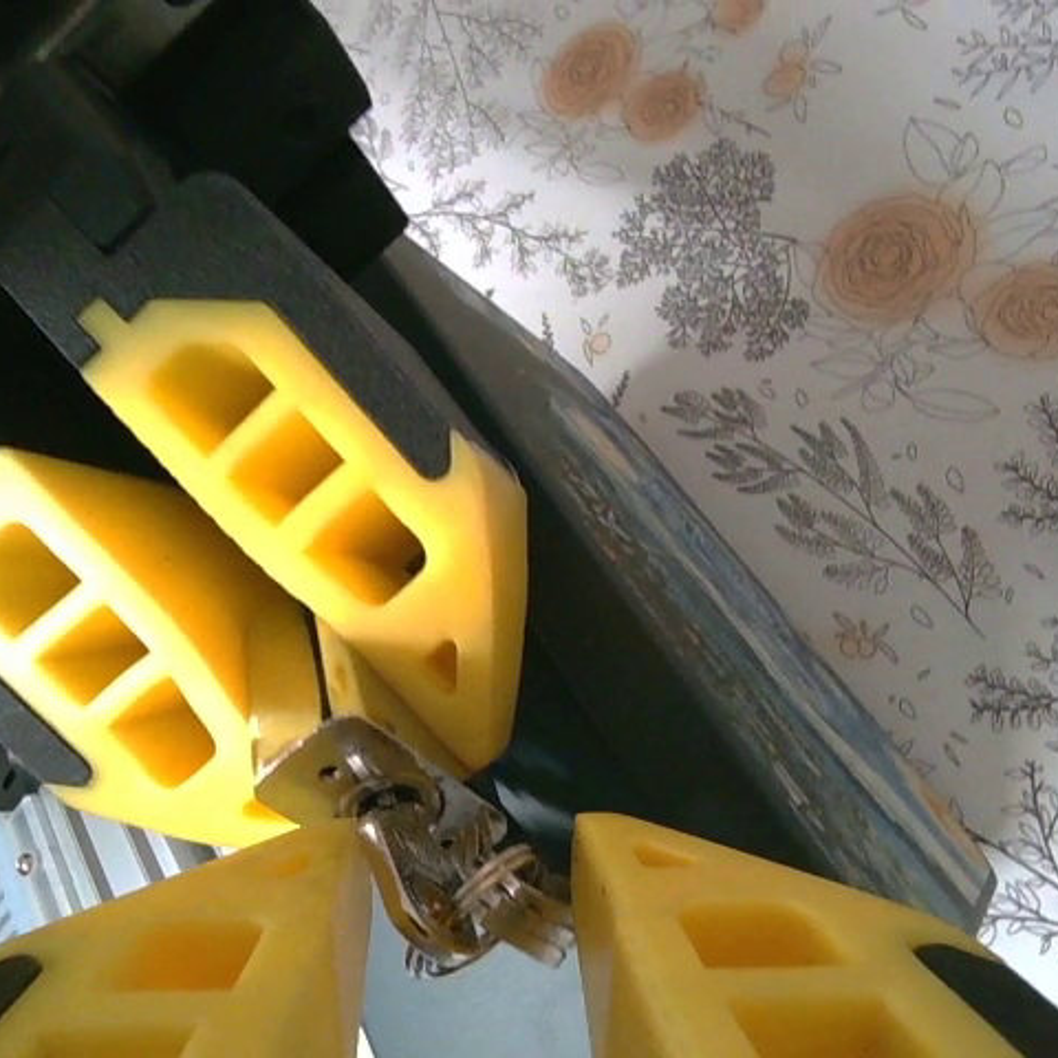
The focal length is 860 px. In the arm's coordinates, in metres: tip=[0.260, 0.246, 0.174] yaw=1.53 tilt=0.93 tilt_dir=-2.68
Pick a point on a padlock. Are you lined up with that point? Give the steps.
Padlock: pixel (327, 770)
Spot straight below the gripper: (471, 856)
Error right in the image ≈ -0.008 m
Error up in the image ≈ 0.009 m
Image right, in the arm's axes = (cos(yaw), sin(yaw)) = (cos(1.53), sin(1.53)) = (0.041, 0.999)
Image up, in the arm's axes = (-sin(yaw), cos(yaw)) = (-0.999, 0.041)
Move = error right × image right + error up × image up = -0.008 × (0.041, 0.999) + 0.009 × (-0.999, 0.041) = (-0.009, -0.008) m
Goal = tip + move = (0.260, 0.246) + (-0.009, -0.008) = (0.251, 0.238) m
Distance to move = √((-0.009)² + (-0.008)²) = 0.012 m
Lined up (within 0.02 m)? 0.012 < 0.02, so yes
